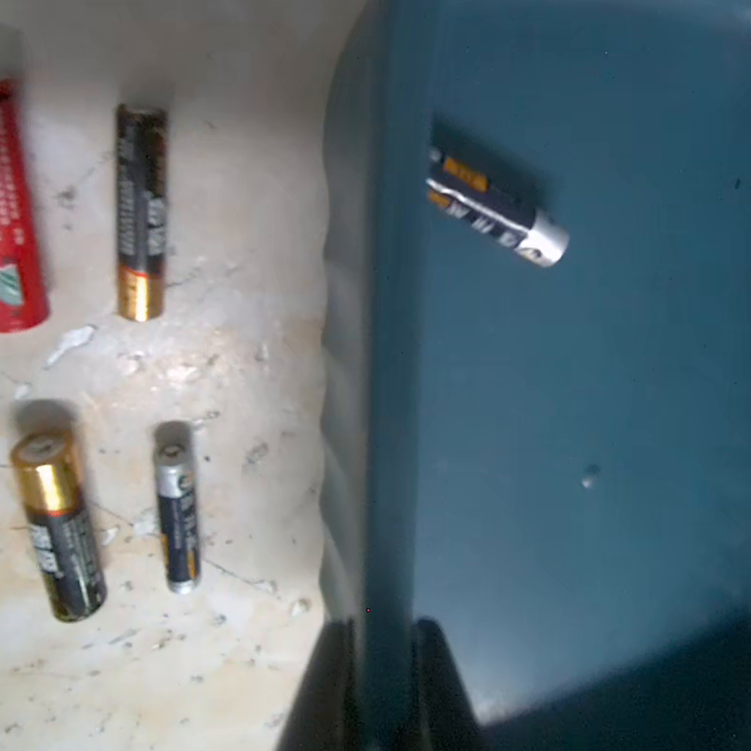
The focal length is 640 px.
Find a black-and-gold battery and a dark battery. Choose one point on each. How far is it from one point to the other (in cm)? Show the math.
Black-and-gold battery: pixel (43, 459), depth ≈ 14.8 cm
Dark battery: pixel (137, 123), depth ≈ 12.7 cm
Gap in the image plane ≈ 7.5 cm
Depth gap = 14.8 − 12.7 = 2.1 cm
Straight-line distance = √(gap in the image plane² + depth gap²) = √(7.5² + 2.1²) = 7.8 cm
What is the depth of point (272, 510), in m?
0.186
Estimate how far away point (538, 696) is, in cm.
16.6
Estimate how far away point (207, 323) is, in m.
0.158
